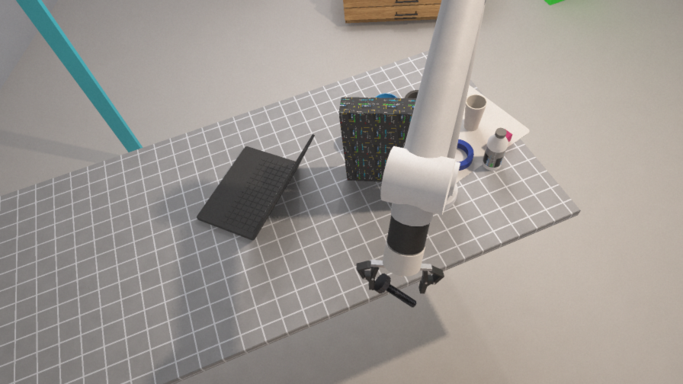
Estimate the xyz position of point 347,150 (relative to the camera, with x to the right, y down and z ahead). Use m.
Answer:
(0.016, -0.118, 1.314)

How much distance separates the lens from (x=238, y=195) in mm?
1426

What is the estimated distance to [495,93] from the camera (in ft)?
9.022

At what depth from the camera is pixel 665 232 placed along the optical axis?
216.2 cm

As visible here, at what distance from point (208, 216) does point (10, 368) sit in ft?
2.064

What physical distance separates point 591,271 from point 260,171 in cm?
157.8

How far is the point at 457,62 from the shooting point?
77.5cm

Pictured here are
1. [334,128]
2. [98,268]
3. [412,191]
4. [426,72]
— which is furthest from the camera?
[334,128]

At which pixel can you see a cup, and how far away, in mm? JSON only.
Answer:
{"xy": [473, 113], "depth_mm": 1431}

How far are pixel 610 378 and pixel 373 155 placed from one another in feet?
4.574

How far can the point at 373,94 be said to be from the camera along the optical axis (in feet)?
5.377

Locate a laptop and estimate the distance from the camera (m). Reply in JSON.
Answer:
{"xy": [249, 191], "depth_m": 1.431}

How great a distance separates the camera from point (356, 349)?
198.2 centimetres

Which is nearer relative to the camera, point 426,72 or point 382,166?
point 426,72

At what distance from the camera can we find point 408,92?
1.631 meters

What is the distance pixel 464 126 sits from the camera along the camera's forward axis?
1.514m

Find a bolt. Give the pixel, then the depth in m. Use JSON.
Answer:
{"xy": [386, 286], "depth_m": 0.875}

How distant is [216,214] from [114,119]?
125.2 centimetres

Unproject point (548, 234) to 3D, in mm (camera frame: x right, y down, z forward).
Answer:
(991, 203, 2208)

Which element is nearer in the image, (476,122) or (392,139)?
(392,139)

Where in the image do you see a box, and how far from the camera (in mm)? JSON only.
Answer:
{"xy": [372, 133], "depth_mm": 1242}
